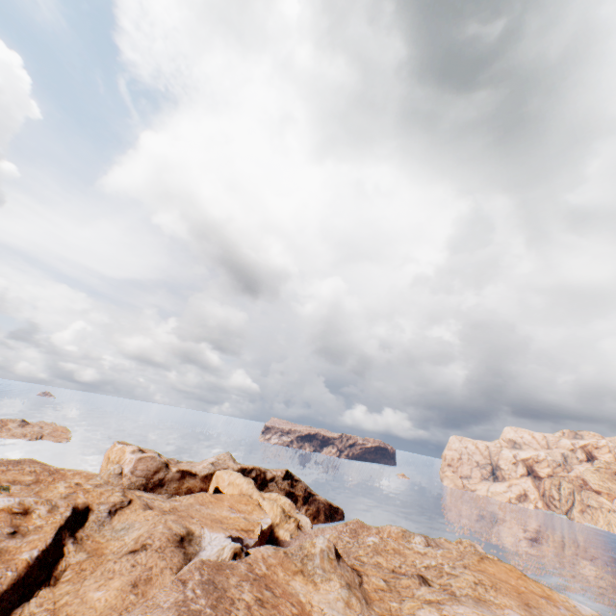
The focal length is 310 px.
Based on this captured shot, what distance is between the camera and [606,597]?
196ft

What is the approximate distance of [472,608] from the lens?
22.6 m

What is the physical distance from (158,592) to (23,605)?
8.25m

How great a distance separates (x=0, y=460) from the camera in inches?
1791

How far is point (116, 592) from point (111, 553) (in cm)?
676

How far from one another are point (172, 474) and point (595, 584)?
295ft

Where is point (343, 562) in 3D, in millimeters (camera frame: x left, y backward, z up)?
(-2918, -25578, -21142)

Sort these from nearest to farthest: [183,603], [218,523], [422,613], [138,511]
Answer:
1. [183,603]
2. [422,613]
3. [138,511]
4. [218,523]

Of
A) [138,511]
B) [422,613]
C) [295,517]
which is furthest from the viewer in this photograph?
[295,517]

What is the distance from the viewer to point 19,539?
2216 centimetres

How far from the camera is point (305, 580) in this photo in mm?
23172

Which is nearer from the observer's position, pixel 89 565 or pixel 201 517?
pixel 89 565

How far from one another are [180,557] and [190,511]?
1799 cm

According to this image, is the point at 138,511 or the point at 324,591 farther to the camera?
the point at 138,511

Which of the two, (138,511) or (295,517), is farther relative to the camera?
(295,517)

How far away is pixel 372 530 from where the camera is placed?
4594 centimetres

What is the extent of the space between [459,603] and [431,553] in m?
12.2

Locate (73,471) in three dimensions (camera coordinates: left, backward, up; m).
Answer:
(38.97, -51.22, -27.13)

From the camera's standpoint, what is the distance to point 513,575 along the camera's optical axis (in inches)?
1153

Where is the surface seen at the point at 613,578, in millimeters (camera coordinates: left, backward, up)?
(-70569, -71125, -62568)

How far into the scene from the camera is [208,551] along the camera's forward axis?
24062 mm

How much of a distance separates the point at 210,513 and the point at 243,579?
22.1m

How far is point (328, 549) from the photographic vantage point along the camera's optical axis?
84.0 feet
